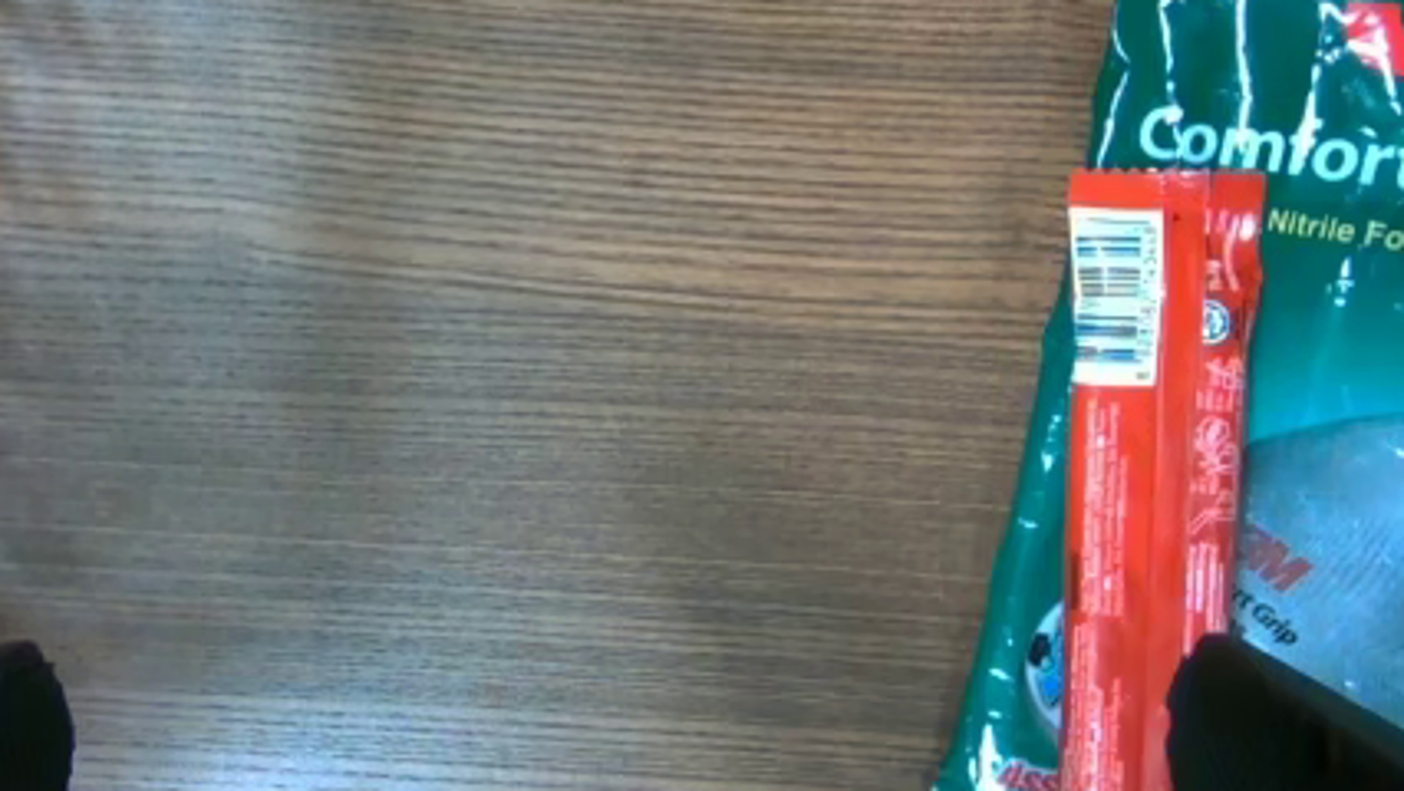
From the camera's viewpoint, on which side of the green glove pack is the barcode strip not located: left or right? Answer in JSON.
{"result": "right"}
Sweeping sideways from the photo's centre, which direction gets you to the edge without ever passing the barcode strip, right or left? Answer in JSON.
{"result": "left"}
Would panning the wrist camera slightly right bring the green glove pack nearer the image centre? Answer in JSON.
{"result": "yes"}
